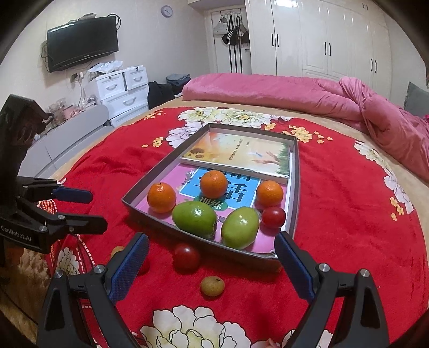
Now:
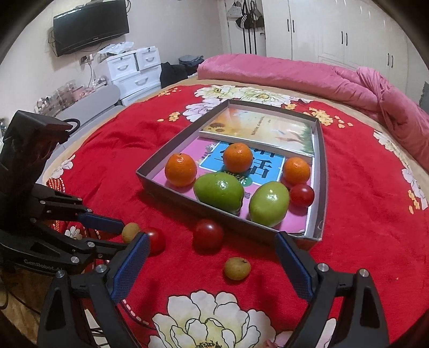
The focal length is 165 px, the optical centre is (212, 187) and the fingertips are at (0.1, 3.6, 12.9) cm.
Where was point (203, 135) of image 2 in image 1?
[183, 162]
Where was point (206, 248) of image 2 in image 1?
[185, 269]
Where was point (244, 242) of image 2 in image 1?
[219, 263]
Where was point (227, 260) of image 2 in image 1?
[203, 279]
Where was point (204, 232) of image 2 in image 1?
[182, 255]
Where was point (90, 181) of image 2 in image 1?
[80, 206]
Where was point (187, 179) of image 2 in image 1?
[166, 206]
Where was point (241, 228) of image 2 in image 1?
[215, 250]
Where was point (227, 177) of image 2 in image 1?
[201, 206]
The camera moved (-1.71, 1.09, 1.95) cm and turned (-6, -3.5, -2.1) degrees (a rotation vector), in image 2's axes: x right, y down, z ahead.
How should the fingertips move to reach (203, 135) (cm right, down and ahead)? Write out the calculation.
Match in image 1: (183, 162)
Lens distortion: small
With the camera's turn undone = (183, 162) rotated by (6, 3.5, 2.1) degrees = (194, 143)
Shift in x = 194 - 203 = -9 px, too small to triangulate
Depth by eye ≈ 29.4 cm
Right of the camera ≈ -1.8 cm
Down from the camera ≈ -9.5 cm
From the fingertips = (right, down, depth) - fingertips = (-1.8, -9.5, 29.4) - (0.1, 3.6, 12.9) = (-1.9, -13.1, 16.5) cm
Would closing now pinch that exact spot? no
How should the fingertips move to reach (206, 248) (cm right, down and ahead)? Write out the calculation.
Match in image 1: (185, 269)
Lens distortion: too large to triangulate
Depth by eye ≈ 16.0 cm
Right of the camera ≈ -0.7 cm
Down from the camera ≈ 6.3 cm
From the fingertips = (right, down, depth) - fingertips = (-0.7, 6.3, 16.0) - (0.1, 3.6, 12.9) = (-0.8, 2.7, 3.1) cm
Would closing now pinch that exact spot? no
